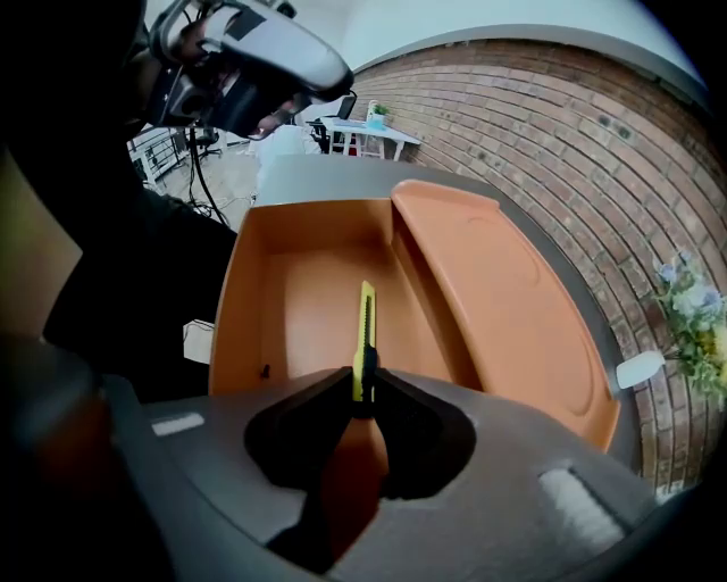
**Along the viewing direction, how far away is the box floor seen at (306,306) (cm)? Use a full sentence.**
The camera sees the box floor seen at (306,306) at a depth of 14.4 cm.

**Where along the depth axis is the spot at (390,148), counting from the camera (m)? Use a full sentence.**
The z-distance from the camera to the spot at (390,148) is 1.059 m.

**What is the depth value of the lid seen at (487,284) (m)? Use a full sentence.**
Looking through the camera, the lid seen at (487,284) is about 0.100 m away.

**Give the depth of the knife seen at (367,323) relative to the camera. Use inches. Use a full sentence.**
From where the picture was taken, the knife seen at (367,323) is about 5.3 in away.

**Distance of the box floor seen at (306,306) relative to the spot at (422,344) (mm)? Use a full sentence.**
The distance separating the spot at (422,344) and the box floor seen at (306,306) is roughly 103 mm.

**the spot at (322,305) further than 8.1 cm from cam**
yes

